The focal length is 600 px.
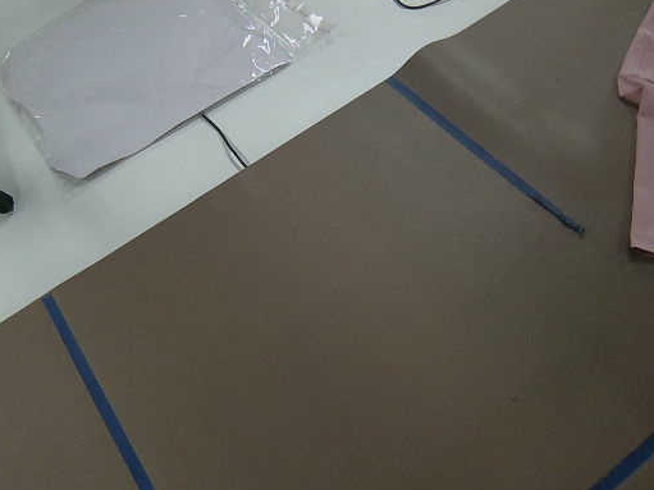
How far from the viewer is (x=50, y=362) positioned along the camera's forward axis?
499 millimetres

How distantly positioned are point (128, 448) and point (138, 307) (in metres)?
0.12

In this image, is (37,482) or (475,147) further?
(475,147)

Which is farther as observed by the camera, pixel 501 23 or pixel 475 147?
pixel 501 23

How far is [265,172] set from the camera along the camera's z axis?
0.58 meters

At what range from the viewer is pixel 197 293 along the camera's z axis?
0.52 meters

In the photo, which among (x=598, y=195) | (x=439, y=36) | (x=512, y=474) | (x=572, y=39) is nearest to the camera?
(x=512, y=474)

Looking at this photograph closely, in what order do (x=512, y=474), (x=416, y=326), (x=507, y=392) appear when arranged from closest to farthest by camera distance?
(x=512, y=474) → (x=507, y=392) → (x=416, y=326)

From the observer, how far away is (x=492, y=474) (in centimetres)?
42.0

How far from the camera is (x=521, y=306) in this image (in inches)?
19.08

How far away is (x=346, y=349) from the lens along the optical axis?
47.9 cm

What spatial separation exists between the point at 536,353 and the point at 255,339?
22.3cm

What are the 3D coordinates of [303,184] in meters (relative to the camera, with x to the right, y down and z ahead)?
(-0.022, -0.057, 0.571)

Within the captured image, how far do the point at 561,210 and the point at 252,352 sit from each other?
0.29 m

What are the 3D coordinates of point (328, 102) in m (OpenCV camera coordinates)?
(0.001, -0.181, 0.767)

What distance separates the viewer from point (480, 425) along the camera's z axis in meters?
0.44

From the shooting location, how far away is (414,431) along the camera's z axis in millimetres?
440

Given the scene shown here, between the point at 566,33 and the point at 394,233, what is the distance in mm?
302

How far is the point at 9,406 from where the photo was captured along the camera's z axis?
0.48m

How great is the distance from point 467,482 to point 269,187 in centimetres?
31.3

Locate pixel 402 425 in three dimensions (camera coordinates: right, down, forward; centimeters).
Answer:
(5.6, 13.5, 44.4)

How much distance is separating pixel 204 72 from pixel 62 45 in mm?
235

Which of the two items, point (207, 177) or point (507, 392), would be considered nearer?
point (507, 392)
